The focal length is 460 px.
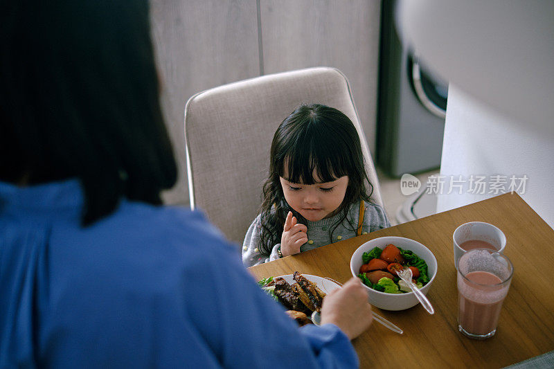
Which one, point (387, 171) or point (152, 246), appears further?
point (387, 171)

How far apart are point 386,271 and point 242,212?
0.57m

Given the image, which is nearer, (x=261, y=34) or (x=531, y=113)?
(x=531, y=113)

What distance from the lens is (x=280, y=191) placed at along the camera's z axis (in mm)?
1306

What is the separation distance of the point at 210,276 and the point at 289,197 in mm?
752

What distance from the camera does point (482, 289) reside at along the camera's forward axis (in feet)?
2.68

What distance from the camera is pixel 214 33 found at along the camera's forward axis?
2227 mm

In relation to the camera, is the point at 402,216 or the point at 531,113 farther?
the point at 402,216

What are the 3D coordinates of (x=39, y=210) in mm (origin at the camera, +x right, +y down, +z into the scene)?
(-241, 27, 471)

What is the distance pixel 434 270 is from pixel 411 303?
0.30ft

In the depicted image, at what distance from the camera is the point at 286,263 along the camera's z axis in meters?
1.07

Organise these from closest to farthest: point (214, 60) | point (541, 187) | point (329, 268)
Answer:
point (329, 268) < point (541, 187) < point (214, 60)

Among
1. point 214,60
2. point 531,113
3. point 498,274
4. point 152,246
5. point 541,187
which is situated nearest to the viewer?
point 531,113

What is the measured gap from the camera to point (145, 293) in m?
0.44

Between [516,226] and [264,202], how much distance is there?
2.17 ft

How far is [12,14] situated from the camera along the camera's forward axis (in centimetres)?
42

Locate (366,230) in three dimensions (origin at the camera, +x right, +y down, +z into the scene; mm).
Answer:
(260, 132, 1344)

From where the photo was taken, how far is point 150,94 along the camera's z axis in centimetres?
51

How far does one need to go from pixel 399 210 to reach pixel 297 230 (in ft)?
4.89

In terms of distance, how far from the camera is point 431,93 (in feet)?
8.18

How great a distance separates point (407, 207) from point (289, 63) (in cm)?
99

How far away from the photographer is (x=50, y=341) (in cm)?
44

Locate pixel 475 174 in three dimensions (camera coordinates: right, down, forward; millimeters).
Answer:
(721, -35, 1687)
